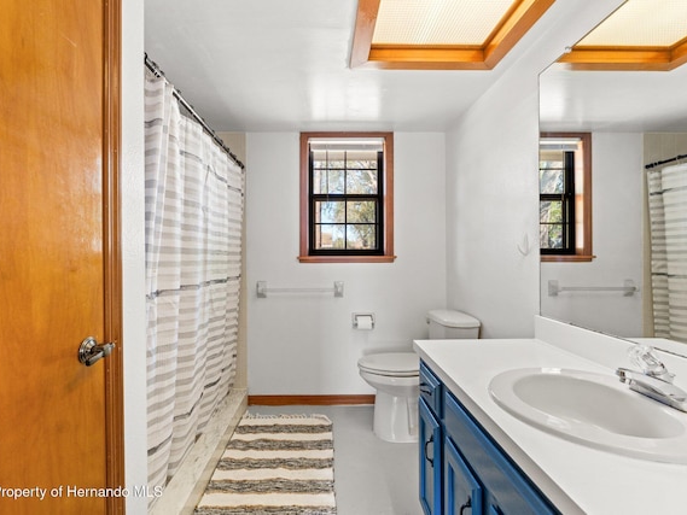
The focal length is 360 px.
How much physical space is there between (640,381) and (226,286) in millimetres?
2009

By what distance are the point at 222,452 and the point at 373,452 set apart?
2.86 feet

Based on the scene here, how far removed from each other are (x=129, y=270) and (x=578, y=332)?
1.52 meters

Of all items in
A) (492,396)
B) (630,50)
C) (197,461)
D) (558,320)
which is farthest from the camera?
(197,461)

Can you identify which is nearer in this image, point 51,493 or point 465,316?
point 51,493

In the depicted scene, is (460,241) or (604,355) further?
(460,241)

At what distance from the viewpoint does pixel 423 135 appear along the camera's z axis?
9.27ft

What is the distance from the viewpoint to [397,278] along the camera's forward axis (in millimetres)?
2812

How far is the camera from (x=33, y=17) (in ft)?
2.21

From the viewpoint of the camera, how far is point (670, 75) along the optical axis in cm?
108

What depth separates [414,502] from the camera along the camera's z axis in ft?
5.69

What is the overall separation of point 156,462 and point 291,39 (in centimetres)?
185

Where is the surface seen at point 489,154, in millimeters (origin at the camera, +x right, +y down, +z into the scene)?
(820, -578, 2071)

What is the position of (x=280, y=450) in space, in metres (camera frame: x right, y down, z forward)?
(-0.37, 1.13, 2.09)

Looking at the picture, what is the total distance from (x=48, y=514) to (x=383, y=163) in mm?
2655

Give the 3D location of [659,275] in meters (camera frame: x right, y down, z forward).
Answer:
(0.93, 0.05, 1.11)

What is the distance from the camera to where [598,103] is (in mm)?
1276

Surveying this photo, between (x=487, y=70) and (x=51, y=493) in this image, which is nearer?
(x=51, y=493)

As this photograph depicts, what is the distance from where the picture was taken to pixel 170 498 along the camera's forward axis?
4.84 feet

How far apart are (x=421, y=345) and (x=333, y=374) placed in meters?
1.47

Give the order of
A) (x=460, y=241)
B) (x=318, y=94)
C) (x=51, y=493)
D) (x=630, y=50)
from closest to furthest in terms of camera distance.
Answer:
(x=51, y=493) < (x=630, y=50) < (x=318, y=94) < (x=460, y=241)

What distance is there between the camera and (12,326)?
630 millimetres

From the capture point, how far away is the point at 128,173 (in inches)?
38.9
